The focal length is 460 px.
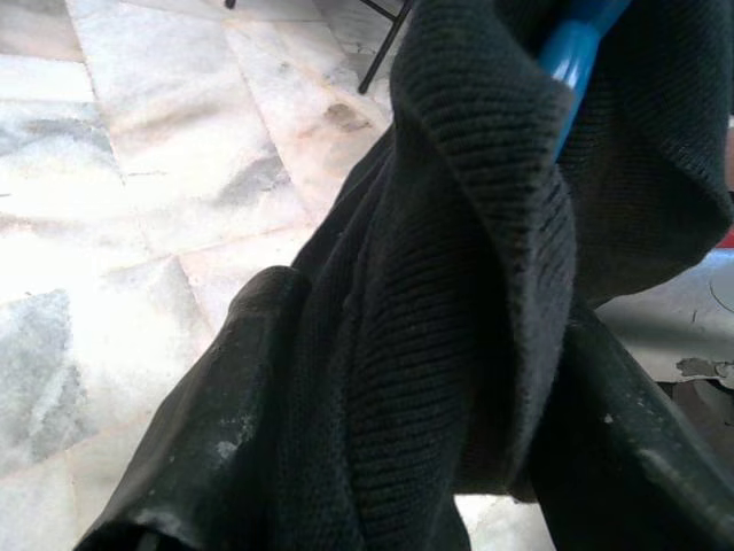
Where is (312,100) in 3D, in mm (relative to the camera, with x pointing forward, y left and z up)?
(1095, 128, 431)

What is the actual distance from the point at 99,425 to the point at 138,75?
2.322ft

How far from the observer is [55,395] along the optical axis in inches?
25.91

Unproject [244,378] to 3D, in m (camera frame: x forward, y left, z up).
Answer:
(0.060, 0.016, -0.013)

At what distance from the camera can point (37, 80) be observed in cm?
87.2

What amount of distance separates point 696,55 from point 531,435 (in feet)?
0.21

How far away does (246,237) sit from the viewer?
2.876 feet

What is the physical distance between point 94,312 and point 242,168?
395mm

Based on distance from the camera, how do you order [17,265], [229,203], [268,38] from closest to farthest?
[17,265] → [229,203] → [268,38]

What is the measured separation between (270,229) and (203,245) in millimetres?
130

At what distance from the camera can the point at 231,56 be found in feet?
3.50

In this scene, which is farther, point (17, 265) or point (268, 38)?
point (268, 38)

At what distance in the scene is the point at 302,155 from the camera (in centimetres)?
100.7

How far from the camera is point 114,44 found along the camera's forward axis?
966 millimetres

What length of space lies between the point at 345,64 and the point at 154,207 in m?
0.65

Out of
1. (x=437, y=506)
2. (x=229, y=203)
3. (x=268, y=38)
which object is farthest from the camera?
(x=268, y=38)

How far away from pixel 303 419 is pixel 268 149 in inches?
38.99

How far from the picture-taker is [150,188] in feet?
2.80

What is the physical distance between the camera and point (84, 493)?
24.41 inches

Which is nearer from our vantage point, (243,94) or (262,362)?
(262,362)

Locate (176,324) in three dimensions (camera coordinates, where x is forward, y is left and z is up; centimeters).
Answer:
(76.3, 31.6, -7.2)

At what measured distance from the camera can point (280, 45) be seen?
114.2 cm

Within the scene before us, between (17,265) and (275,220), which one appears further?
(275,220)
